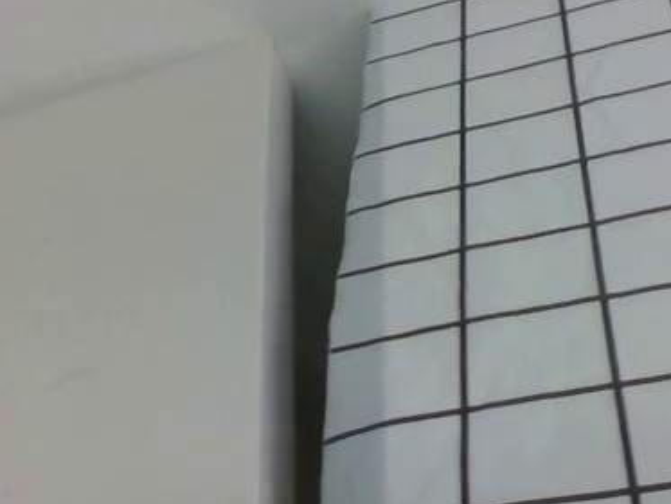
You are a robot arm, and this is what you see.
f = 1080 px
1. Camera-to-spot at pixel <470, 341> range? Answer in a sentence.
In this image, the depth of the spot at pixel <470, 341> is roughly 0.38 m.
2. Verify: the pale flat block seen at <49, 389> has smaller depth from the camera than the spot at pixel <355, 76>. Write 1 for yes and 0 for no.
1
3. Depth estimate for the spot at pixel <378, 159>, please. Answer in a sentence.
From the look of it, the spot at pixel <378, 159> is 0.50 m from the camera.
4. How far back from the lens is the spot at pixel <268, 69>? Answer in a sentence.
Relative to the camera, the spot at pixel <268, 69> sits at a depth of 0.60 m.
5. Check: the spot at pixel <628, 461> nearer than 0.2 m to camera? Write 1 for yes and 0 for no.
0
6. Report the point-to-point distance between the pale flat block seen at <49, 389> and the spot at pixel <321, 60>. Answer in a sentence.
The real-world distance between the pale flat block seen at <49, 389> and the spot at pixel <321, 60> is approximately 0.28 m.
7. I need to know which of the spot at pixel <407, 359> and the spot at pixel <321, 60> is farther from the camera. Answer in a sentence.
Of the spot at pixel <407, 359> and the spot at pixel <321, 60>, the more remote from the camera is the spot at pixel <321, 60>.
